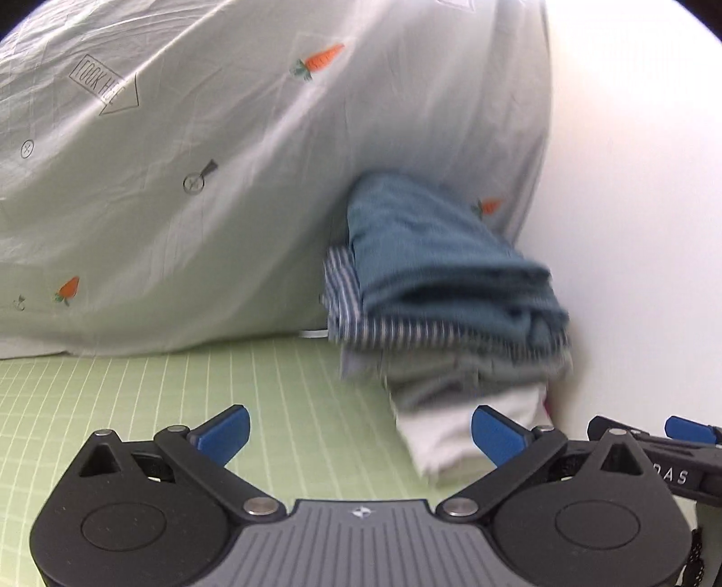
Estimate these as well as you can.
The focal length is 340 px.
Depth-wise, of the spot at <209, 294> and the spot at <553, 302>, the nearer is the spot at <553, 302>.
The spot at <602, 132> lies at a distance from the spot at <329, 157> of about 402 millimeters.
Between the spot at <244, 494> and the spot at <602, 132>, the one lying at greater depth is the spot at <602, 132>.
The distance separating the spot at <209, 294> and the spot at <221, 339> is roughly 104 millimeters.
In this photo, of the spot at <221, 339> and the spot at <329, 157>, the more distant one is the spot at <221, 339>.
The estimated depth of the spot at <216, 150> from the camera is 348 millimeters.
